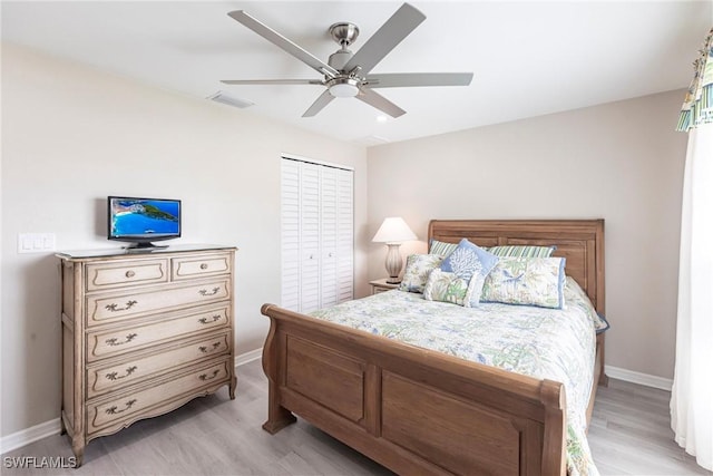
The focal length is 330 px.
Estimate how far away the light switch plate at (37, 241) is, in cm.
212.3
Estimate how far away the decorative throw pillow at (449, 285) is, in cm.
264.8
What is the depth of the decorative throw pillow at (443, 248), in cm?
350.0
